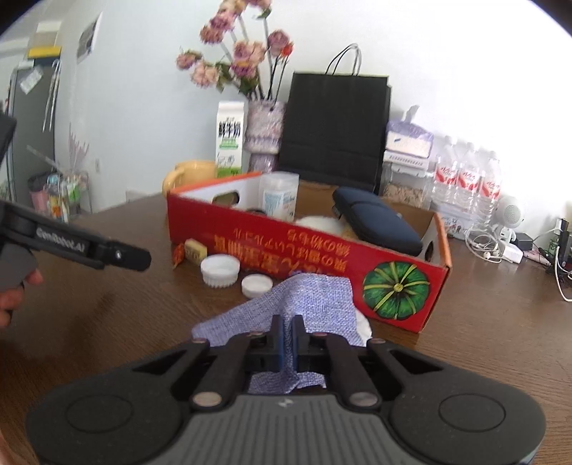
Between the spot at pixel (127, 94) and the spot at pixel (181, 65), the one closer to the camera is the spot at pixel (181, 65).
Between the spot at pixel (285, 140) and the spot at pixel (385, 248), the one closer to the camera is the spot at pixel (385, 248).
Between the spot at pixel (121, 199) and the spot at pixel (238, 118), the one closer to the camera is the spot at pixel (238, 118).
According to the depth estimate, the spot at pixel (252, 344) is 9 cm from the camera.
